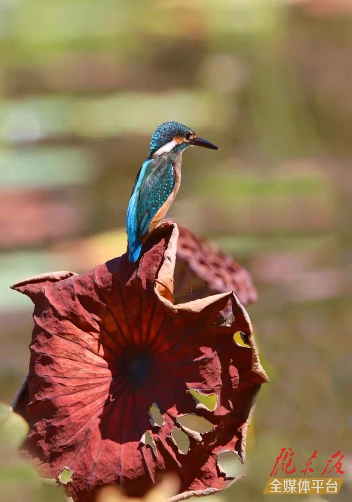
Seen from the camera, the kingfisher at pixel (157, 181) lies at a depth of 93.8cm.
